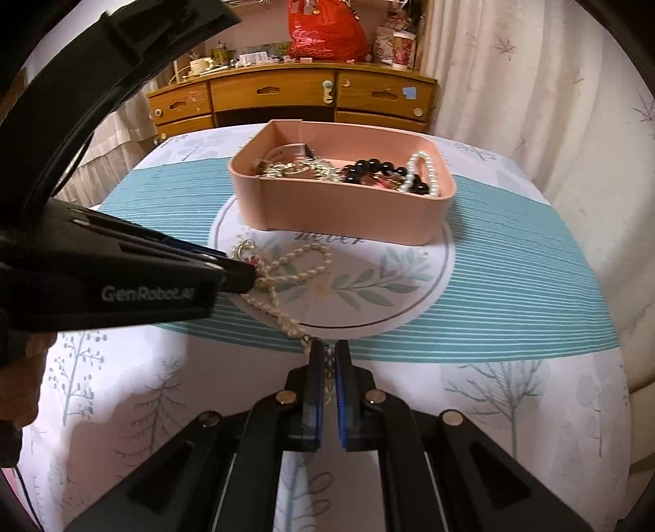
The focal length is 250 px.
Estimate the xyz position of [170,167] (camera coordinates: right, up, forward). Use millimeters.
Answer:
(-220, 160, 270)

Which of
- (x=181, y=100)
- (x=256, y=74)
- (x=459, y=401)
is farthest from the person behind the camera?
(x=181, y=100)

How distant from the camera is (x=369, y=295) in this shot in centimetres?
15.8

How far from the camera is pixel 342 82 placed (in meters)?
0.65

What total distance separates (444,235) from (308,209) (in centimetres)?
11.6

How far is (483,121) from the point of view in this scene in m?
0.43

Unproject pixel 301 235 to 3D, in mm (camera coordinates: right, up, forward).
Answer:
(-21, 36, 189)

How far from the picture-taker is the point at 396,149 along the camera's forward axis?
0.771 ft

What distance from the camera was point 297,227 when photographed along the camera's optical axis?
7.40 inches

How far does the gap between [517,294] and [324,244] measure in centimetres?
16.2

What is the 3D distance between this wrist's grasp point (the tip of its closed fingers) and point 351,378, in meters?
0.04

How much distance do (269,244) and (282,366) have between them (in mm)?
93

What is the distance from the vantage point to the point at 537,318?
0.15 m

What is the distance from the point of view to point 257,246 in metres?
0.18

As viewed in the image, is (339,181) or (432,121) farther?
(432,121)

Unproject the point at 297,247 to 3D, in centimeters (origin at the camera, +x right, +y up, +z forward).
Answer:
(-2.2, 2.5, 18.1)

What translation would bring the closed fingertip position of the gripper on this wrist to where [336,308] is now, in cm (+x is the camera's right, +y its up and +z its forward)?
(0.4, 2.0, 2.3)

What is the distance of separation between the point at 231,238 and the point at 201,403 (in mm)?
125

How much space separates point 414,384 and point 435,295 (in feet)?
0.21

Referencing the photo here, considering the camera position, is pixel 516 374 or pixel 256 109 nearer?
pixel 516 374

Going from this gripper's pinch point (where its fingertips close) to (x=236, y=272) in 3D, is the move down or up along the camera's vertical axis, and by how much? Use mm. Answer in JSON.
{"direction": "up", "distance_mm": 42}

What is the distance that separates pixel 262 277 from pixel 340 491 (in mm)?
137

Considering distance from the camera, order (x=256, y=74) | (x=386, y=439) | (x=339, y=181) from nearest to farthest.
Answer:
(x=386, y=439), (x=339, y=181), (x=256, y=74)

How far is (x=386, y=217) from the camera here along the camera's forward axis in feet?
0.55

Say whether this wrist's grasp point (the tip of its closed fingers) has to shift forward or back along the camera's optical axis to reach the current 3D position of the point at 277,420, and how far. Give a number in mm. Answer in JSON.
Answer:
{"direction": "back", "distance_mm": 65}

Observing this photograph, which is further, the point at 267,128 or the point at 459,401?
the point at 267,128

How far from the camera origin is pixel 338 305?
0.15 meters
